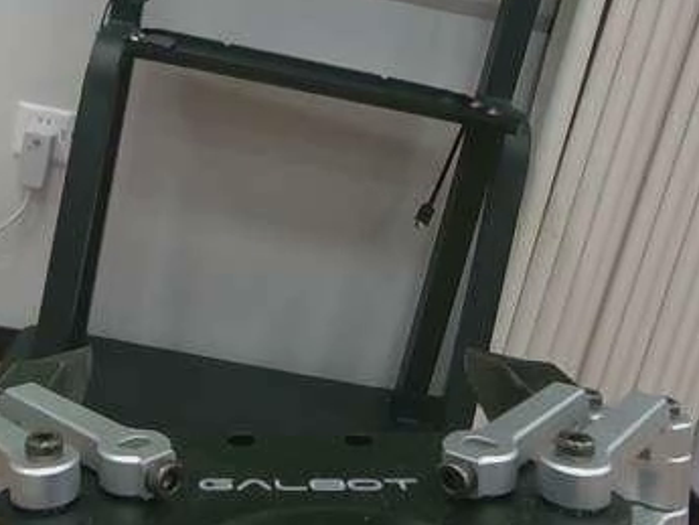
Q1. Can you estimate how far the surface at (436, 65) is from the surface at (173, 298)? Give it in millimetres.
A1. Straight line: 558 millimetres.

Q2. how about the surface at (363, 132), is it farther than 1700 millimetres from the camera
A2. No.

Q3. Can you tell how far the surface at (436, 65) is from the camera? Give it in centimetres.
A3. It's about 122 centimetres away.

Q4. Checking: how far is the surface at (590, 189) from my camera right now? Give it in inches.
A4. I'd say 46 inches.

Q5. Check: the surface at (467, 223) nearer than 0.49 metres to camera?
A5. No.

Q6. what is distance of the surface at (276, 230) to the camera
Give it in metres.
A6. Maybe 1.27 metres.

